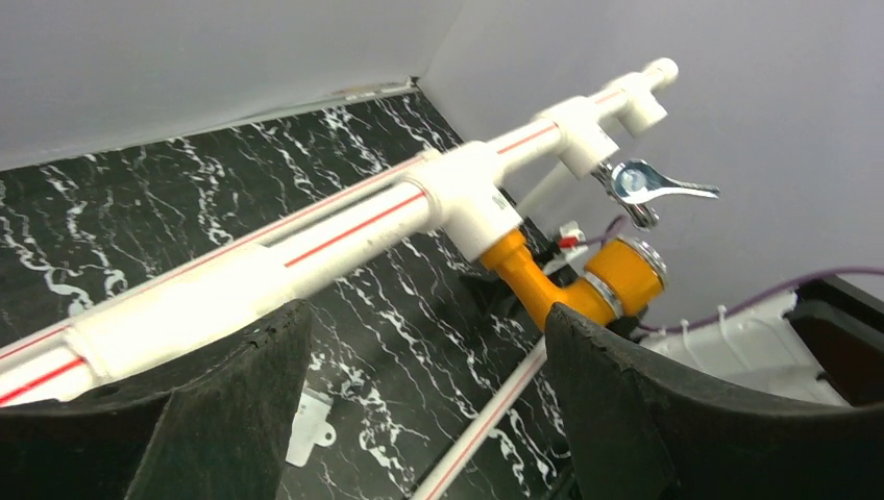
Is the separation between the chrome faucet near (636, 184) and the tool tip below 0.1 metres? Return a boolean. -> False
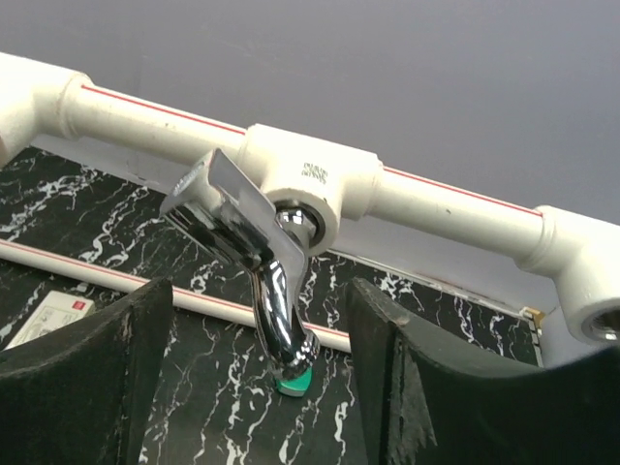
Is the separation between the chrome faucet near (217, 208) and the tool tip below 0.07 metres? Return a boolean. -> True
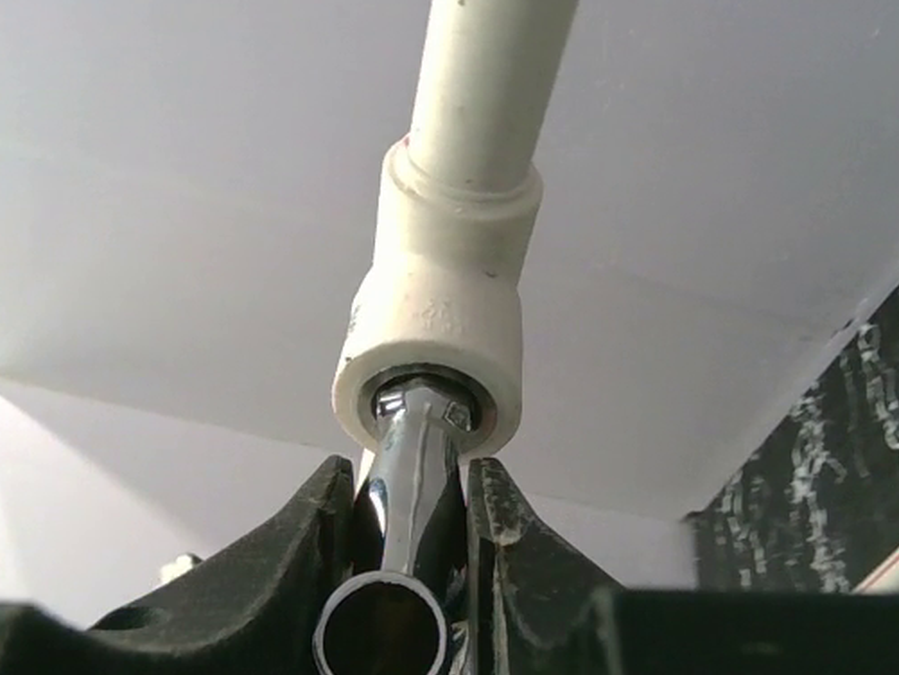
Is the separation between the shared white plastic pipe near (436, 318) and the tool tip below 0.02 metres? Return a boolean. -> False
